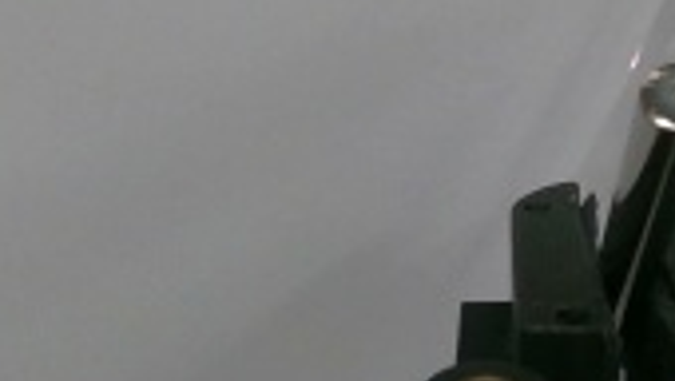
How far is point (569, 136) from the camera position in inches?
5.94

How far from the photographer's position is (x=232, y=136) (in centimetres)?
16.4

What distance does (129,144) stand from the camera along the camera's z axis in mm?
167

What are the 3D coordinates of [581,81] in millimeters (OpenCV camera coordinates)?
(46, -21, 157)

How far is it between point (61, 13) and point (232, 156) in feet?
0.176

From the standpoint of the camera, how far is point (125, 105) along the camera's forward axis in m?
0.173

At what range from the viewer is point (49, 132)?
0.172 m

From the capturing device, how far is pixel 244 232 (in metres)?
0.153

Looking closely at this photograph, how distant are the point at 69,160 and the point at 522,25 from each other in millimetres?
87

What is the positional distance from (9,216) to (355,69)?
65mm

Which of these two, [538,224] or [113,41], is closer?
[538,224]

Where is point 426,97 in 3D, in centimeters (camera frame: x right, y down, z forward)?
(1.7, -1.7, 16.1)

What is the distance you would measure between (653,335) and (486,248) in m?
0.060

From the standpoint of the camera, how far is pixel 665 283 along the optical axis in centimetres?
8.3

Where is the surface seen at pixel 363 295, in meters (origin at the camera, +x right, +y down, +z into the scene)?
(0.005, 0.017, 0.142)

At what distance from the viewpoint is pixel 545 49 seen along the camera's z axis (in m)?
0.163

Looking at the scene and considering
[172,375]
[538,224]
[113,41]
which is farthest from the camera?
[113,41]

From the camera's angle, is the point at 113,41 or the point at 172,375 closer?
the point at 172,375

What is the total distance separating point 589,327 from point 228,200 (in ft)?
0.299

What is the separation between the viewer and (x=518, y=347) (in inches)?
3.05

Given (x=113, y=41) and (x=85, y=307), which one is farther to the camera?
(x=113, y=41)

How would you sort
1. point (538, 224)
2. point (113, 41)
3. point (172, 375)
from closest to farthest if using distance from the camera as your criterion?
1. point (538, 224)
2. point (172, 375)
3. point (113, 41)

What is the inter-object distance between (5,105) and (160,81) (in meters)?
0.029
